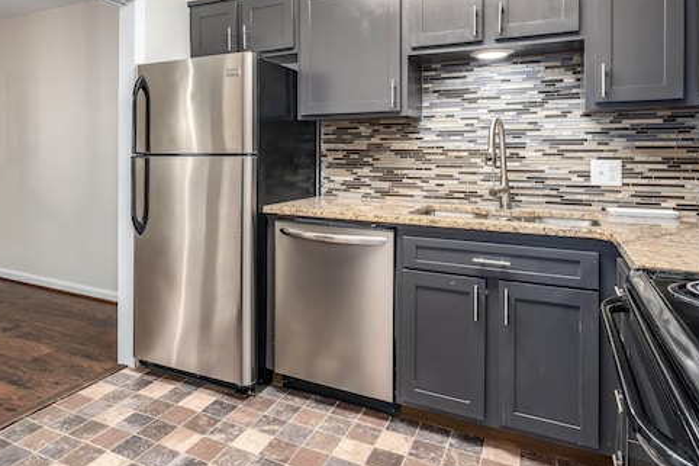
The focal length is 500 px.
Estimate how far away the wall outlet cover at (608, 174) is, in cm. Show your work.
Edges: (589, 172), (622, 172)
Physical size ≈ 15.9 cm
Size in pixels = 622 − 589 = 33 px
Distance from the camera = focal length × physical size / size in pixels = 500 × 15.9 / 33 = 240.9 cm
